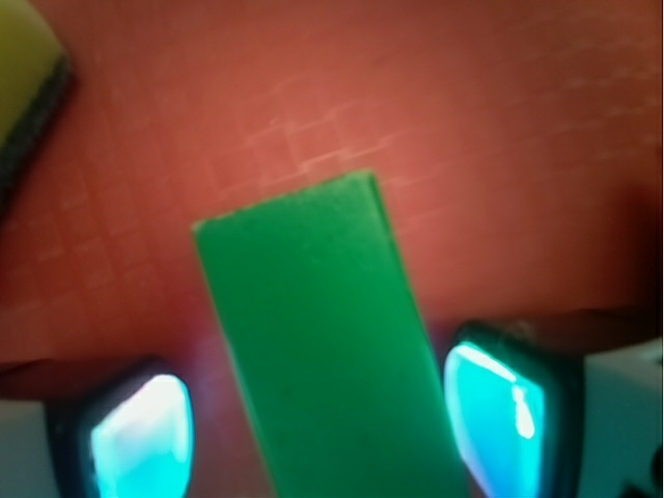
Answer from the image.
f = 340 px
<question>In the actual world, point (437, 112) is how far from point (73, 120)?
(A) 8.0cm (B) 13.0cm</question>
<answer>A</answer>
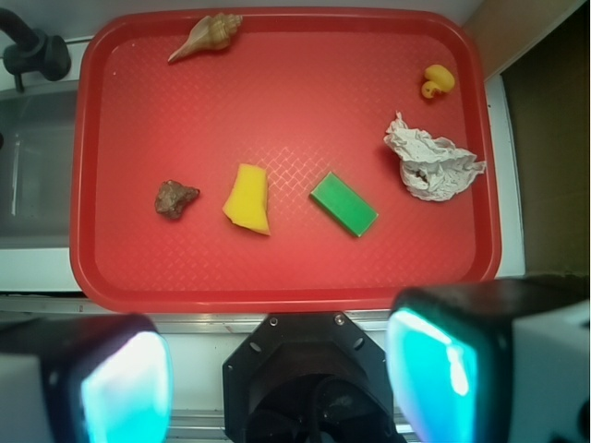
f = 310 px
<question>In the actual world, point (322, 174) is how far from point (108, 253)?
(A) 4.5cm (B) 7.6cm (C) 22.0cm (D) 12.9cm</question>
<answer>C</answer>
